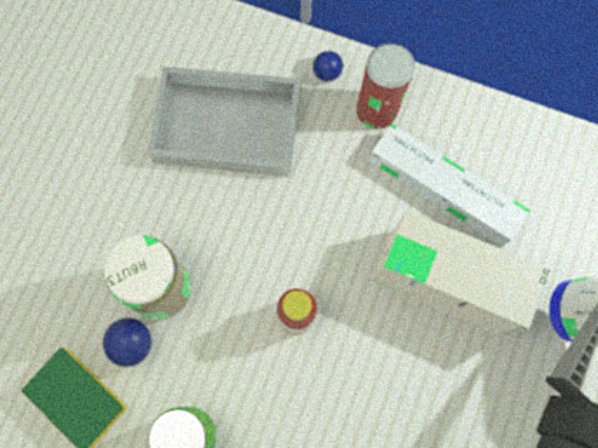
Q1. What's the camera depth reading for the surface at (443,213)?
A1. It's roughly 89.3 cm from the lens.

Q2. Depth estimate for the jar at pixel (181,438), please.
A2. Roughly 73.4 cm from the viewpoint.

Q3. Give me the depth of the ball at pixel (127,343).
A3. It's roughly 79.3 cm from the lens.

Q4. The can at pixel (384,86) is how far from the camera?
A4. About 79.0 cm from the camera.

